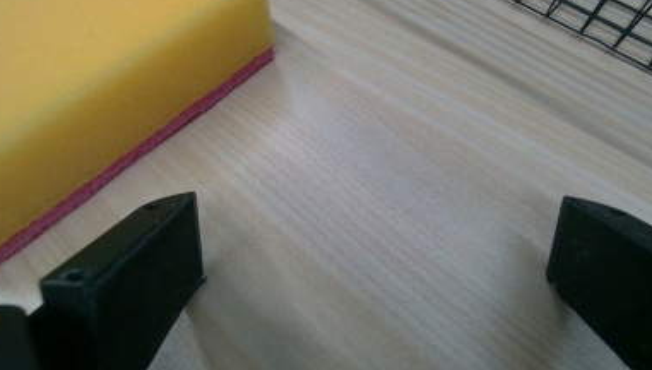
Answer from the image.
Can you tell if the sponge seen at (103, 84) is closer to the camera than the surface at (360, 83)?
Yes
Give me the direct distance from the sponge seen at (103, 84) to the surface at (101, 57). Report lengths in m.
Approximately 0.008 meters
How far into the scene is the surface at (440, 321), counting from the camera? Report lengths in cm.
Approximately 9.2 centimeters
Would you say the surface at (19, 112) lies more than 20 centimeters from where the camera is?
No
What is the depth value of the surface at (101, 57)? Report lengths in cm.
Approximately 9.6 centimeters
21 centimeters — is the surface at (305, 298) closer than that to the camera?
Yes
